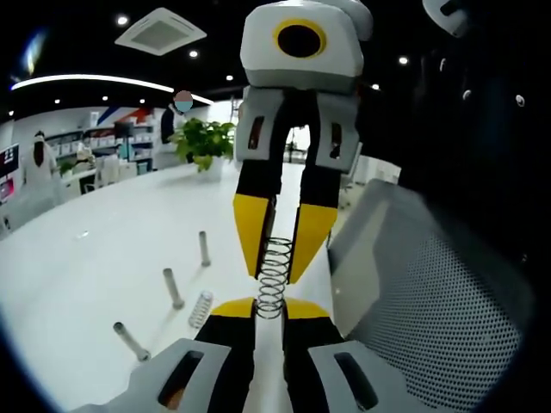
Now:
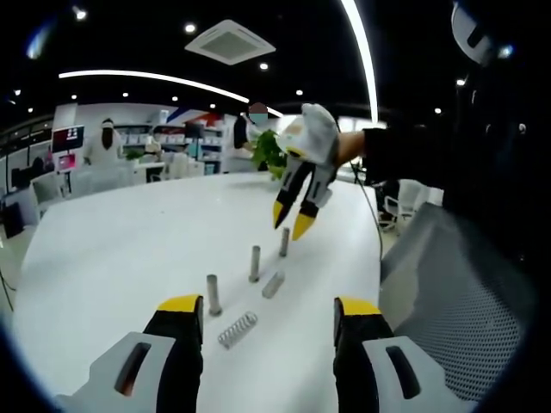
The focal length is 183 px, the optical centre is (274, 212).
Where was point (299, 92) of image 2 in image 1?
[229, 77]
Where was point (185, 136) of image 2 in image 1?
[115, 137]
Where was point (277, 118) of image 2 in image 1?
[207, 106]
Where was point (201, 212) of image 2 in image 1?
[124, 222]
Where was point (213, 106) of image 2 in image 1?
[142, 101]
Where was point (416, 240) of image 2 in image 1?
[367, 223]
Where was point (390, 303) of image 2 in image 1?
[348, 301]
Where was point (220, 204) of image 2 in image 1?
[145, 208]
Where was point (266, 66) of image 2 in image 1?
[196, 53]
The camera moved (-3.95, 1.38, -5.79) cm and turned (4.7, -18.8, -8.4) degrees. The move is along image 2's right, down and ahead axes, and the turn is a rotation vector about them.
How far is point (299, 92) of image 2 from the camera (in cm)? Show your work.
Same point in image 1: (229, 77)
Lens distortion: too large to triangulate
Estimated depth: about 358.7 cm
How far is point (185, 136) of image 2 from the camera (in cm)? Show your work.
Same point in image 1: (115, 137)
Lens distortion: too large to triangulate
Estimated depth: about 358.1 cm
